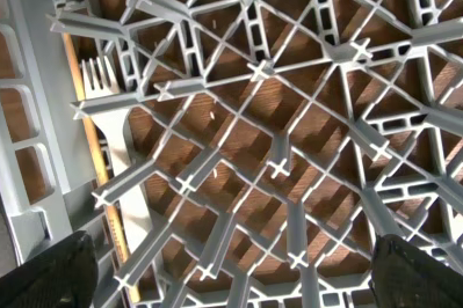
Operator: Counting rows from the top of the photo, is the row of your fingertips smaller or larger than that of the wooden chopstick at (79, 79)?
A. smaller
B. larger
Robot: B
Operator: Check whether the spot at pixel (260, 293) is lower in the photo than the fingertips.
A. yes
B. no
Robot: A
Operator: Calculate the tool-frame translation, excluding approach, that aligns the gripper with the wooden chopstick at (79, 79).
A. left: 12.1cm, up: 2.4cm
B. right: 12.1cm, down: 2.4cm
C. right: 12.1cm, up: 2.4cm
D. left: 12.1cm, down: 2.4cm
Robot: D
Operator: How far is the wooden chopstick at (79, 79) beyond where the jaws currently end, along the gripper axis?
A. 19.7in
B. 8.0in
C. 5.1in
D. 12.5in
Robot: B
